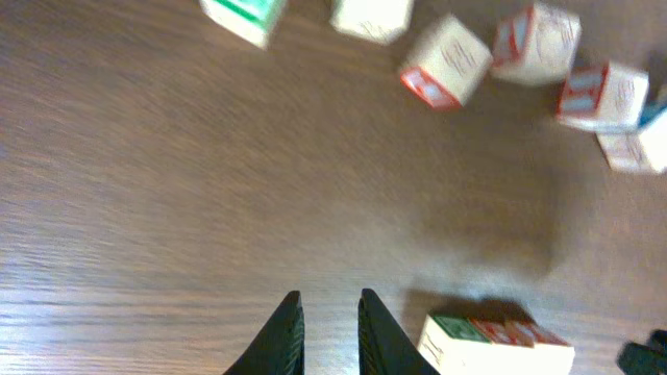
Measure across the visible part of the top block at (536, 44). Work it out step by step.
True size ≈ 4.3 cm
Opposite edges: (496, 35), (574, 54)
Size in pixels = √((574 - 496)² + (54 - 35)²) = 80 px
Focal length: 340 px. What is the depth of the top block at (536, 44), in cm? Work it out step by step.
Depth = focal length × true size / size in pixels = 340 × 4.3 / 80 = 18.3 cm
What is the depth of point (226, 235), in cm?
18.8
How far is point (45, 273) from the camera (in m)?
0.171
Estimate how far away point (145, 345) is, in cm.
18.6
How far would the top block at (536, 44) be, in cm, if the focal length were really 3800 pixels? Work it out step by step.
Depth = focal length × true size / size in pixels = 3800 × 4.3 / 80 = 204.2 cm
